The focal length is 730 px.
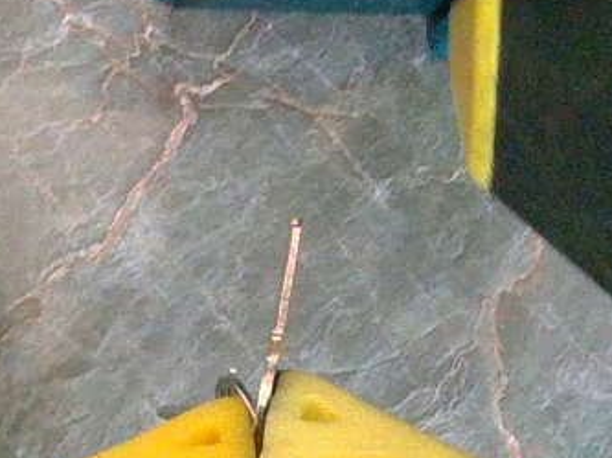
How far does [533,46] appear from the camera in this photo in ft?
0.348

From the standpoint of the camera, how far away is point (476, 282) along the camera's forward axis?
0.622 ft

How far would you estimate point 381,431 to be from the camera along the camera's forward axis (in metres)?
0.081

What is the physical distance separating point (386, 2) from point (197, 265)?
0.260ft

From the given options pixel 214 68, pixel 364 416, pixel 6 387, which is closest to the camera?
pixel 364 416

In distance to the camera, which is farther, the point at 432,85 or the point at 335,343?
the point at 432,85

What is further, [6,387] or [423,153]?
[423,153]

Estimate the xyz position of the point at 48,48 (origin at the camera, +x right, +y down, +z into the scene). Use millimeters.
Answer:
(-54, -38, 146)

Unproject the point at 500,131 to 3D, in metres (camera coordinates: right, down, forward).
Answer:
(0.031, -0.016, 0.116)

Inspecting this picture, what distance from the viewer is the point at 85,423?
14.1cm

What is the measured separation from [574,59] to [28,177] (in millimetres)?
102

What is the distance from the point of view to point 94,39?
0.495 ft

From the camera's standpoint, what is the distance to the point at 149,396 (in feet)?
0.484

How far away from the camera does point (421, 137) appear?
188 mm

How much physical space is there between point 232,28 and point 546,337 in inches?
4.49

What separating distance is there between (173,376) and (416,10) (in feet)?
0.356

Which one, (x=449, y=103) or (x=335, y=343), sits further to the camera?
(x=449, y=103)

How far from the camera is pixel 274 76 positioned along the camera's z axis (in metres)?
0.170

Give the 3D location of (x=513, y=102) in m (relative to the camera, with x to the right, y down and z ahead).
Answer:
(0.032, -0.020, 0.112)

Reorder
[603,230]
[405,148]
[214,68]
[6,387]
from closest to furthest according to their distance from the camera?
[603,230], [6,387], [214,68], [405,148]

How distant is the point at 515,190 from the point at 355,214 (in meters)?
0.062

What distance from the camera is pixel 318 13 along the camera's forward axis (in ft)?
0.584
